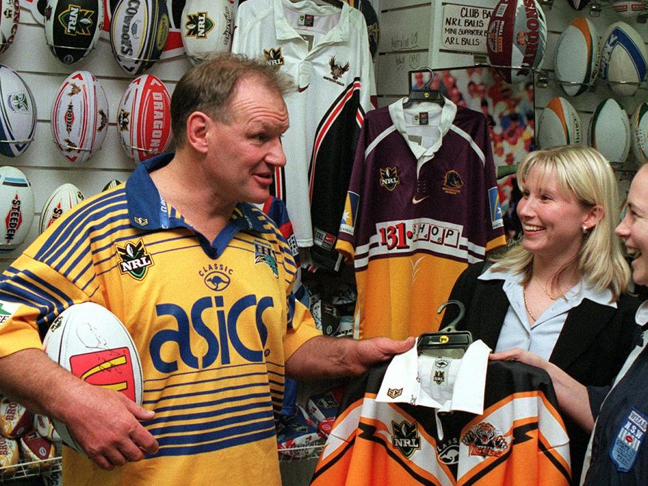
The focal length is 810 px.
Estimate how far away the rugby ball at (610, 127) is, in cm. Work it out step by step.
Edge pixels: (612, 98), (612, 165)
Actual size ≈ 34.7 cm
Size in pixels = 165 − 98 = 67 px
Distance = focal length × actual size / size in pixels = 810 × 34.7 / 67 = 419.5 cm
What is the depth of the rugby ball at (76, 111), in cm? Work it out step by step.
Edge pixels: (79, 70), (79, 163)
Actual size ≈ 39.5 cm
Size in pixels = 163 − 70 = 93 px
Distance = focal length × actual size / size in pixels = 810 × 39.5 / 93 = 344.0 cm
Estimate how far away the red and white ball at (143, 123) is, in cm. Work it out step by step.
Edge pixels: (143, 74), (144, 159)
Actual size ≈ 37.0 cm
Size in pixels = √((144 − 143)² + (159 − 74)²) = 85 px
Distance = focal length × actual size / size in pixels = 810 × 37.0 / 85 = 352.6 cm
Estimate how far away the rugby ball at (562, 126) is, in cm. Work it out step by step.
Edge pixels: (559, 96), (559, 146)
Actual size ≈ 25.5 cm
Size in pixels = 146 − 96 = 50 px
Distance = focal length × actual size / size in pixels = 810 × 25.5 / 50 = 413.1 cm
